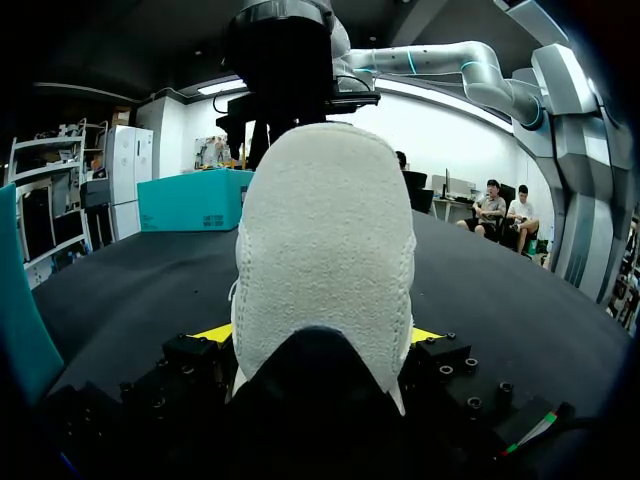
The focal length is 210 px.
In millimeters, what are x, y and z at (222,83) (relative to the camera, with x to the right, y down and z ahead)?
(-1433, -2418, 2228)

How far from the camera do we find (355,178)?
2.62 inches

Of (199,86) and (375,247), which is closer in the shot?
(375,247)

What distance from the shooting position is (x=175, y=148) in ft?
8.971

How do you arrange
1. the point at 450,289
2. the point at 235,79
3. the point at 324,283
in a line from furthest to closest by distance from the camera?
1. the point at 235,79
2. the point at 450,289
3. the point at 324,283

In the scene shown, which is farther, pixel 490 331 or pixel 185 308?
pixel 185 308

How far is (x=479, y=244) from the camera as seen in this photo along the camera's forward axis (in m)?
0.381

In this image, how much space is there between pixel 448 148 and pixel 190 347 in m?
4.046

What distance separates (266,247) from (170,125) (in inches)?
156.54

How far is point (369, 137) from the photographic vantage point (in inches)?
2.74

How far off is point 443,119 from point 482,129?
1.023 metres

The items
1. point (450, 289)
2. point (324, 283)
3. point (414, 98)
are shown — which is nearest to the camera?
point (324, 283)

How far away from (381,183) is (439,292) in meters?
0.185

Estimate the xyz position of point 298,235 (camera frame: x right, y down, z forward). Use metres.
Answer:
(-0.006, -0.003, 0.065)

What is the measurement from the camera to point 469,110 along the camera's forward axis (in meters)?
2.447

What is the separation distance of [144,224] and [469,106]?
428.0 cm

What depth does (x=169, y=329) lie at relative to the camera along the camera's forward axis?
0.428ft

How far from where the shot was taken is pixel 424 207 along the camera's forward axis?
6.068 ft

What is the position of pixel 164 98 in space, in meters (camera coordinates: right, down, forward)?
(-2.517, -2.399, 2.112)

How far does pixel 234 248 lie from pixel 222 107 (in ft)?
12.280

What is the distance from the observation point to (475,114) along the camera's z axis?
2.521 meters

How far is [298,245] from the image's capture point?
0.065 metres
